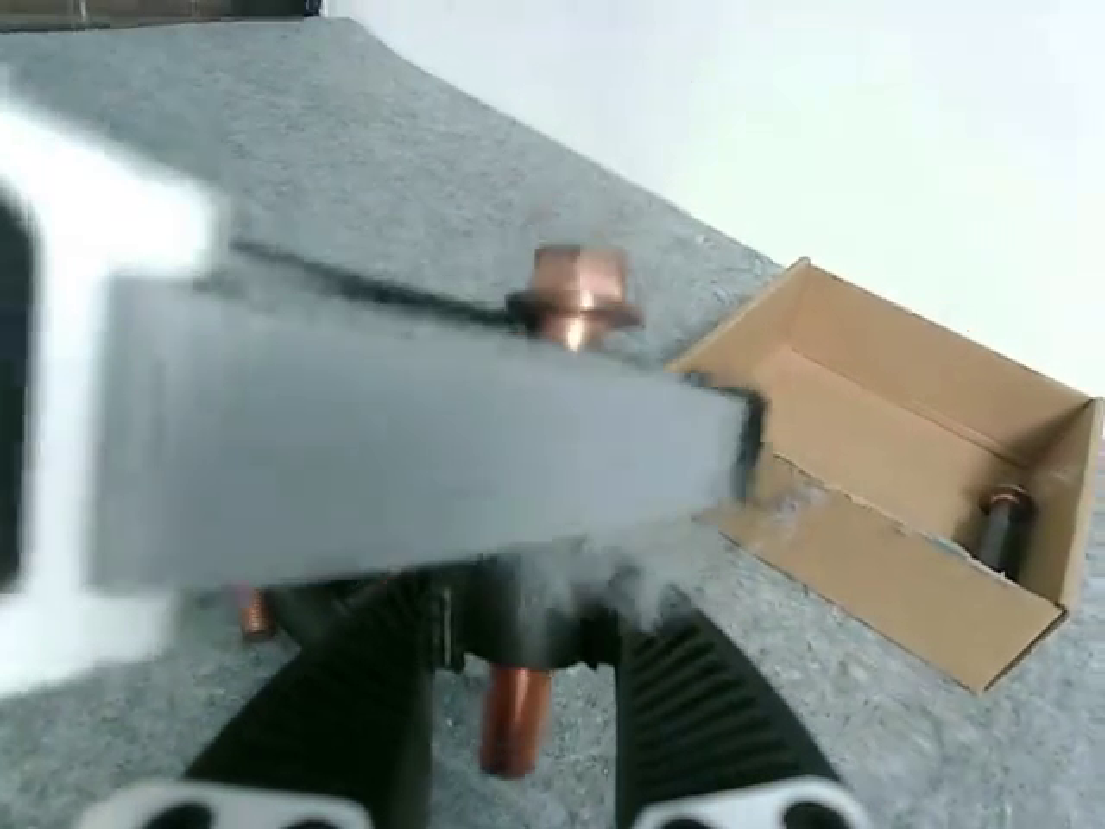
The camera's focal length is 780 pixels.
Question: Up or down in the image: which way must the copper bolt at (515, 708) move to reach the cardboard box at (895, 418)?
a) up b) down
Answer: a

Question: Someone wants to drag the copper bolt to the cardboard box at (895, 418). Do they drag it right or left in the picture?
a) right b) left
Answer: a

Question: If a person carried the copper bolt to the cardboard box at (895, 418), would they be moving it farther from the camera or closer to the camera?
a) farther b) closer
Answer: a

